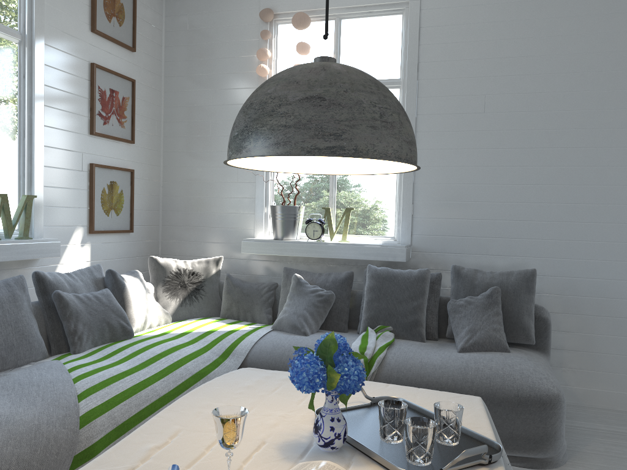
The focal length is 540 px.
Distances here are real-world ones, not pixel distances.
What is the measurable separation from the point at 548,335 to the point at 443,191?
143cm

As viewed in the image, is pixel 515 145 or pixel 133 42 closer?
pixel 515 145

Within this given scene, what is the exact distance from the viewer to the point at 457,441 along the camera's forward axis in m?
1.73

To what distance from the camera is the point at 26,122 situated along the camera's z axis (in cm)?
387

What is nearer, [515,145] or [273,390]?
[273,390]

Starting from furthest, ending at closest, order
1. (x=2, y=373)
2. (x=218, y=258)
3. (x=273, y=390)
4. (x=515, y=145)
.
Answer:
(x=218, y=258) → (x=515, y=145) → (x=2, y=373) → (x=273, y=390)

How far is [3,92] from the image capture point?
3.72 m

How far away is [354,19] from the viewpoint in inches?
192

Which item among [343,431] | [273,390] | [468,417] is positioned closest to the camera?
[343,431]

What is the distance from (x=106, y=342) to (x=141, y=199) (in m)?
1.89

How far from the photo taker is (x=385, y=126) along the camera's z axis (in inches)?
57.0

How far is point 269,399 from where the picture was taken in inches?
83.7

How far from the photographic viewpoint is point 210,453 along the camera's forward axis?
1.65m

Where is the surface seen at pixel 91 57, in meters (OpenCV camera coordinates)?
(-1.81, -1.53, 4.43)

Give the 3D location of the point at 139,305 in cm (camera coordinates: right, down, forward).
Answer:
(-129, 45, 404)

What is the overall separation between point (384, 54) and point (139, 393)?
3501 mm

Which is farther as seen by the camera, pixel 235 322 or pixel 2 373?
pixel 235 322

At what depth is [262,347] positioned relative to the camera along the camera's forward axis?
12.7ft

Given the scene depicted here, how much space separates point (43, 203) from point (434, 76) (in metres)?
3.29

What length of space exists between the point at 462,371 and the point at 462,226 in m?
1.54

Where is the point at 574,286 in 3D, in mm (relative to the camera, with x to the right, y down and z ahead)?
(2100, 332, 4365)

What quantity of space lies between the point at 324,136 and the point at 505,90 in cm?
358

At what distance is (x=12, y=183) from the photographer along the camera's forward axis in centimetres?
383
